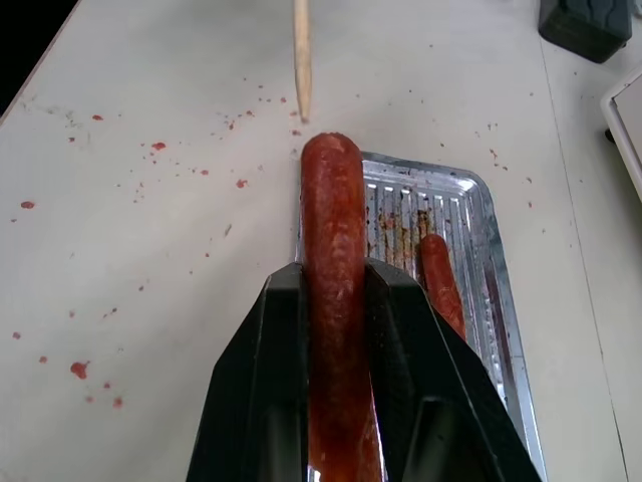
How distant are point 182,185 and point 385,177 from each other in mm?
136

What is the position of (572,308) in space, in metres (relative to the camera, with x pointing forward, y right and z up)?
(0.265, 0.176, -0.046)

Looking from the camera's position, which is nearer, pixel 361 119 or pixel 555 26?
pixel 361 119

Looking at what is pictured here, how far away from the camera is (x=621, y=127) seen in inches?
12.42

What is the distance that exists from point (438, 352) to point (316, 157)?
55mm

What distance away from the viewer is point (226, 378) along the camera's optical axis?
6.3 cm

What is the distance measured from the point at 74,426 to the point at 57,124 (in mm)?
177

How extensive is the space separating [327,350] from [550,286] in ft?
0.80

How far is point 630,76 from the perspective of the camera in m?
0.31

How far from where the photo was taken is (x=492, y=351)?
236 mm

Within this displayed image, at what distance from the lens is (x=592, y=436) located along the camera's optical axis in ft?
0.75

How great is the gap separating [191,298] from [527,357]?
0.20 meters

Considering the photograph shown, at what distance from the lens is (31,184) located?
0.737ft

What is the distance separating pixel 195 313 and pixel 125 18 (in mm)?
231

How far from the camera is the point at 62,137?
241 mm

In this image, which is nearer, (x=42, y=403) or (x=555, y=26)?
(x=42, y=403)

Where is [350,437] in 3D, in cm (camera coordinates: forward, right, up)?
(8.4, 0.8, -4.2)

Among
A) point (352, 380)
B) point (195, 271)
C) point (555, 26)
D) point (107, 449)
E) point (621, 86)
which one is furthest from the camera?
point (555, 26)

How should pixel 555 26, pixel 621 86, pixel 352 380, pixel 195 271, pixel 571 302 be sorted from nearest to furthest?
pixel 352 380, pixel 195 271, pixel 571 302, pixel 621 86, pixel 555 26

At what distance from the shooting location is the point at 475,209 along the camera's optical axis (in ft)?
0.92

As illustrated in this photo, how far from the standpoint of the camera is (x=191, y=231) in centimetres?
23.3

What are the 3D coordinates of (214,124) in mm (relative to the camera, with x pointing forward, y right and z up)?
(268, -67, 79)
